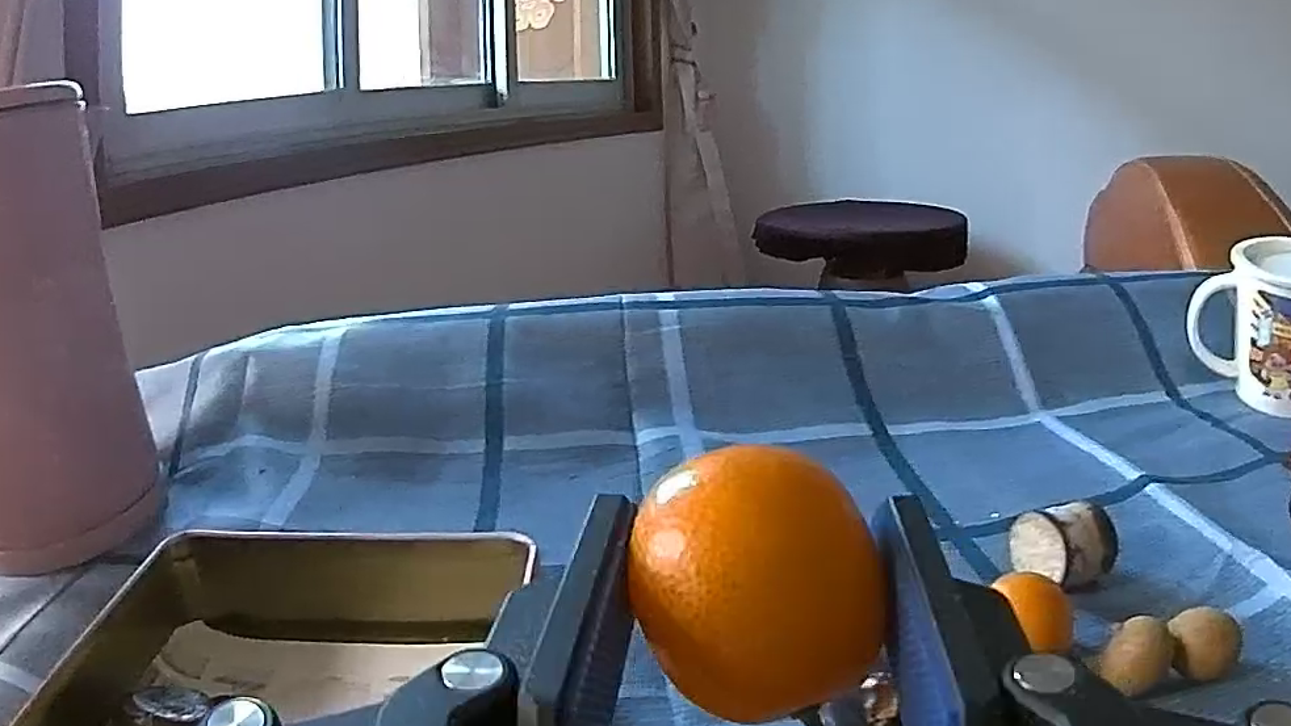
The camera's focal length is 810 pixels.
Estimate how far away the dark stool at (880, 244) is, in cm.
225.4
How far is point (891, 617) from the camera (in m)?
0.10
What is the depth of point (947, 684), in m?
0.08
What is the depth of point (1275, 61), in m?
2.10
